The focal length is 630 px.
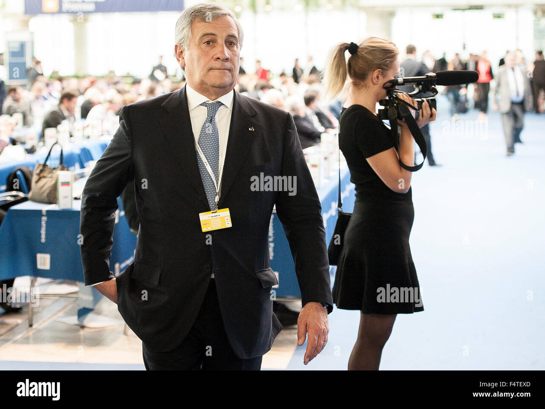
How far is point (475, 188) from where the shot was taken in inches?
329

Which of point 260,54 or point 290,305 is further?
point 260,54

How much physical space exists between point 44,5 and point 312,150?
8588 mm

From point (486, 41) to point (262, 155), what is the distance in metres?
25.5

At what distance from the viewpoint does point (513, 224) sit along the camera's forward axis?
21.5ft

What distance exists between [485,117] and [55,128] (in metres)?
10.7

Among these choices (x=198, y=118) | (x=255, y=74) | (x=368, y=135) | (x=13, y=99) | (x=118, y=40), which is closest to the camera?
(x=198, y=118)

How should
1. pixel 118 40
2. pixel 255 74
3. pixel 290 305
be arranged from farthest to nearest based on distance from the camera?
pixel 118 40 → pixel 255 74 → pixel 290 305

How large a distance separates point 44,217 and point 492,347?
2.79 meters

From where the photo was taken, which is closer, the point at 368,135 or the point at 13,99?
the point at 368,135

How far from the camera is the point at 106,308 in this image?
171 inches

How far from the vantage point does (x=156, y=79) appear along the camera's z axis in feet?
51.6

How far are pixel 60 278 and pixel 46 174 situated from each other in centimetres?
74

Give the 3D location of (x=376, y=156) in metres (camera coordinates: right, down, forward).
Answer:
(0.36, -0.17, 2.20)

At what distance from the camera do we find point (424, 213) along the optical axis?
7145 mm

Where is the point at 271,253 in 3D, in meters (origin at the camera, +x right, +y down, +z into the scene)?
(-0.01, 0.29, 3.76)

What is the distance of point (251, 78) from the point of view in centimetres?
1337

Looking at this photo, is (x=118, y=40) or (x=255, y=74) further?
(x=118, y=40)

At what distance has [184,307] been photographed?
5.36 ft

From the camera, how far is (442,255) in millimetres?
5576

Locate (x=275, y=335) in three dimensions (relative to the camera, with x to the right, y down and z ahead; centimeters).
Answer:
(1, 38, 181)

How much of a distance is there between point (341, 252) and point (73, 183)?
2.26 meters

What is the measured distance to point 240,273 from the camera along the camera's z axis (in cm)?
164
